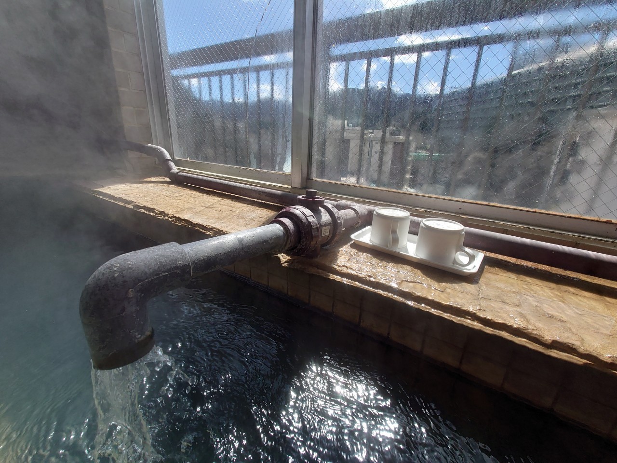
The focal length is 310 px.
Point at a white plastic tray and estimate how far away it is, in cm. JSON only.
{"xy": [411, 253], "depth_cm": 60.6}
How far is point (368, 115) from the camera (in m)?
0.84
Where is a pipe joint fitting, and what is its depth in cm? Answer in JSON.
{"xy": [301, 227], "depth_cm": 55.7}
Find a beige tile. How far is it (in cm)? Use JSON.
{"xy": [530, 388], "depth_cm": 43.6}
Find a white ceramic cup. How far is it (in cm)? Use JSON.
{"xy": [443, 242], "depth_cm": 55.0}
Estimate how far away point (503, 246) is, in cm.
61.2
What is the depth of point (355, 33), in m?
0.82
